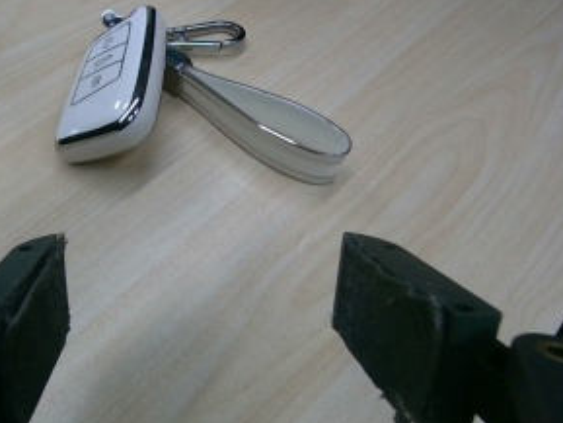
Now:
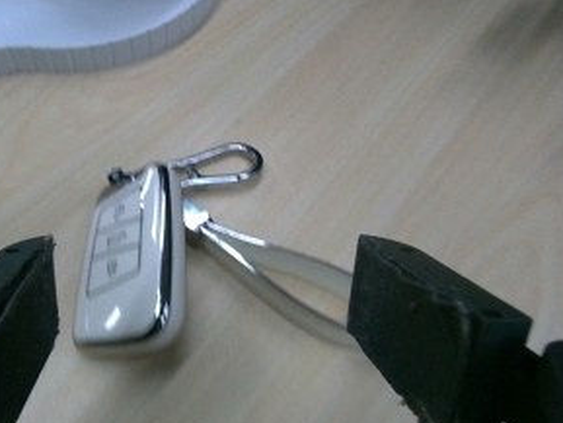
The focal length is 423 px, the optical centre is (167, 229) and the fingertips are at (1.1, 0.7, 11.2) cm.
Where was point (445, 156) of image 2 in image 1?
[414, 50]
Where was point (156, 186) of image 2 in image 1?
[144, 19]
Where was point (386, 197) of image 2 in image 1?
[356, 76]
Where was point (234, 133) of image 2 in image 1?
[223, 16]
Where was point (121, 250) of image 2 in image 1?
[106, 66]
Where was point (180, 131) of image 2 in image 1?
[173, 11]
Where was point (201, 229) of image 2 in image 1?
[182, 69]
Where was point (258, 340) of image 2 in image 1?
[223, 167]
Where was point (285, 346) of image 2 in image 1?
[247, 174]
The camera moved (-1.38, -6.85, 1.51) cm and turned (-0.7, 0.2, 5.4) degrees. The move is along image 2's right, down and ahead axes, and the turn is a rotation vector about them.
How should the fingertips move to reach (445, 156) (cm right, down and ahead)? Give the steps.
In image 1: (414, 50)
Lens distortion: small
Corrected for the turn = (414, 50) rotated by (0.7, -0.2, -5.4) degrees = (395, 22)
Parallax in y = 22 - 156 = -134 px
Pixels from centre = 22 - 229 = -207 px
Depth = (focal length * move down - pixels from centre * move ahead) / parallax = (423 * (-6.85) - (-207) * 1.51) / (-134) = (-2897.55 - (-312.57)) / (-134) = -2584.98 / (-134) = 19.3 cm
Right of the camera = (x - centre x) * depth / focal length = (445 - 167) * 19.3 / 423 = 12.7 cm
Down from the camera = (y - centre y) * depth / focal length = (156 - 229) * 19.3 / 423 = -3.3 cm
Offset = (right, down, depth) - fingertips = (12.7, -3.3, 19.3) - (1.1, 0.7, 11.2) = (11.6, -4.0, 8.1) cm
Between the fingers? no
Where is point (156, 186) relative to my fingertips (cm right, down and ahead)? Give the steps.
In image 1: (144, 19)
Lens distortion: small
Corrected for the turn = (144, 19) rotated by (0.7, -0.2, -5.4) degrees = (122, 16)
Parallax in y = 16 - 186 = -170 px
Pixels from centre = 16 - 229 = -213 px
Depth = (focal length * move down - pixels from centre * move ahead) / parallax = (423 * (-6.85) - (-213) * 1.51) / (-170) = (-2897.55 - (-321.63)) / (-170) = -2575.92 / (-170) = 15.2 cm
Right of the camera = (x - centre x) * depth / focal length = (156 - 167) * 15.2 / 423 = -0.4 cm
Down from the camera = (y - centre y) * depth / focal length = (186 - 229) * 15.2 / 423 = -1.5 cm
Offset = (right, down, depth) - fingertips = (-0.4, -1.5, 15.2) - (1.1, 0.7, 11.2) = (-1.5, -2.2, 4.0) cm
Between the fingers? no
